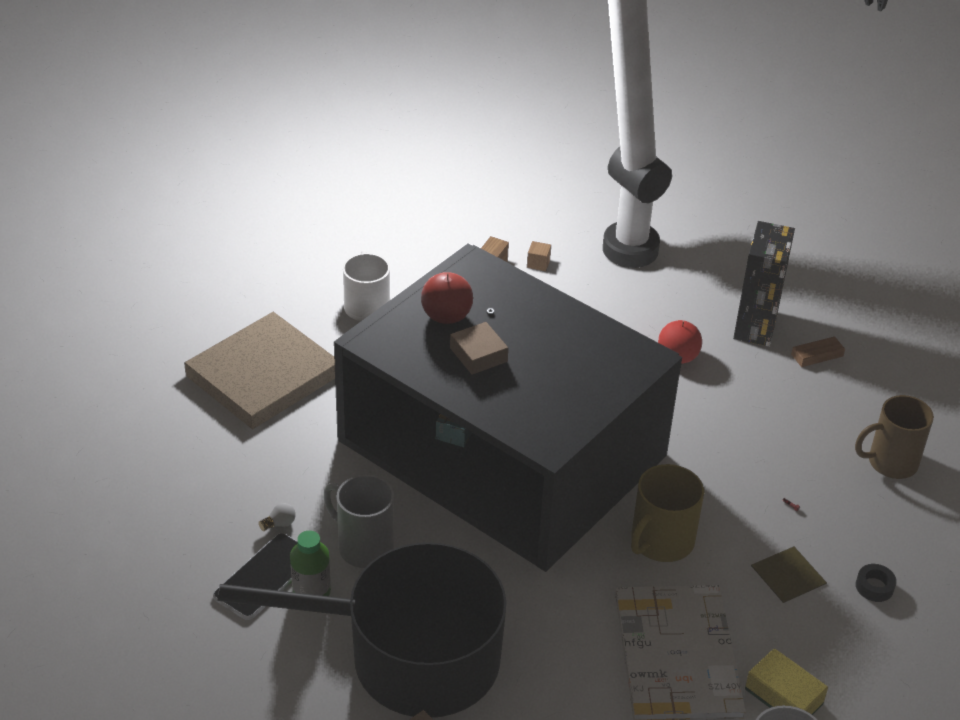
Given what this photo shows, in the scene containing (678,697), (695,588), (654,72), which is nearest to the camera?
(678,697)

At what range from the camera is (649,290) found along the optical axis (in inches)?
107.53

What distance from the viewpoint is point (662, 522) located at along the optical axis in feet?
7.33

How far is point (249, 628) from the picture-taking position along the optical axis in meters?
2.18

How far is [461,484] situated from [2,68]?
4.677 feet

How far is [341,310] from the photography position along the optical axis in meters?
2.67

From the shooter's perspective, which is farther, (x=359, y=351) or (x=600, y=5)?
(x=600, y=5)

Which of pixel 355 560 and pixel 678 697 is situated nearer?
pixel 678 697

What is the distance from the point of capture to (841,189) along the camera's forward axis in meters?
2.96

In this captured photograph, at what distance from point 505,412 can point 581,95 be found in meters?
1.13

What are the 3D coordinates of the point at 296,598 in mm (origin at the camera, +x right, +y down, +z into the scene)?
(-233, 302, 2058)

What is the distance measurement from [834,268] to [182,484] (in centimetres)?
117.6

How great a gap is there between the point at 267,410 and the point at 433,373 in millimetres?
325

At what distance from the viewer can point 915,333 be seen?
8.764ft

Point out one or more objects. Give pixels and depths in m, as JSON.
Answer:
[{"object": "mug", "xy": [662, 525], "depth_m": 2.240}, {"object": "pot", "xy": [414, 625], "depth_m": 2.186}]

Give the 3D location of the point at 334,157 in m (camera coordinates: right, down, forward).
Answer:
(-0.268, -0.373, 2.985)

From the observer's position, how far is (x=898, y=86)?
322.6cm

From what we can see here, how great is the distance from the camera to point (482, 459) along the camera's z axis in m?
2.40
